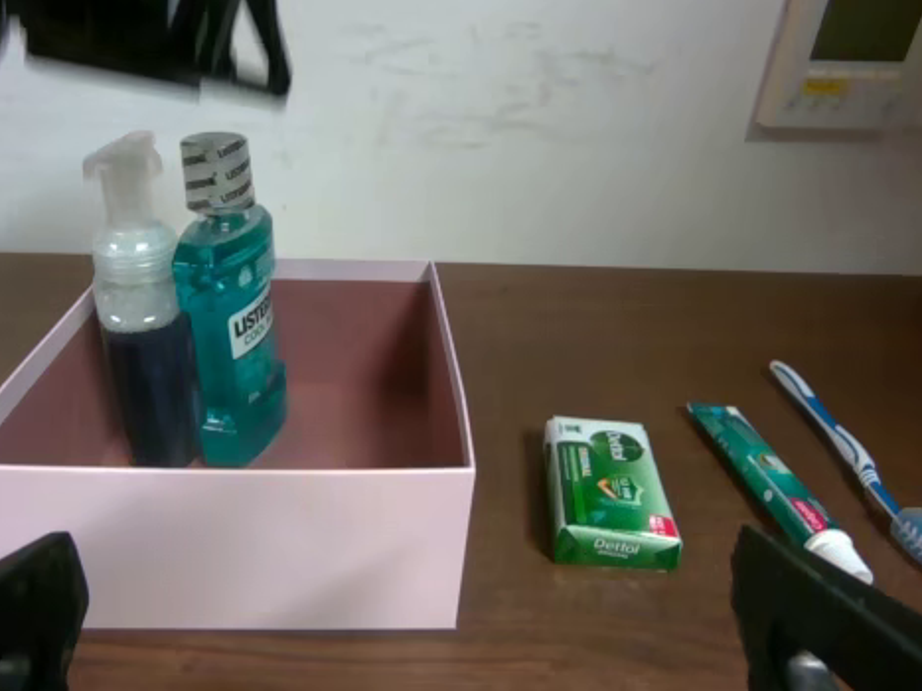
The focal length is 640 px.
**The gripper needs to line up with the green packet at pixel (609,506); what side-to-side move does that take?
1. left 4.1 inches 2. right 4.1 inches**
2. right 4.1 inches

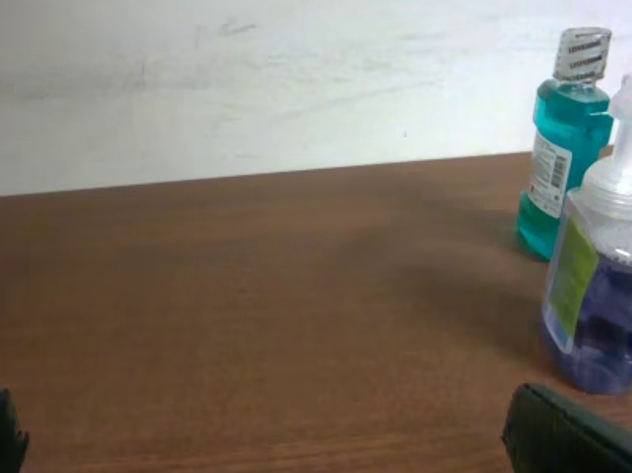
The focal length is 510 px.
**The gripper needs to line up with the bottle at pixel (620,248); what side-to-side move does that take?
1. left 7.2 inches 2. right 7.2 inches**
2. right 7.2 inches

